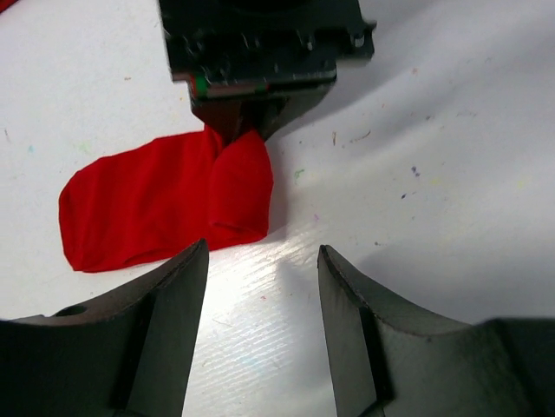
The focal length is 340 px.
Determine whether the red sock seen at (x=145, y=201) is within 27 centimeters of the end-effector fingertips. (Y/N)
Y

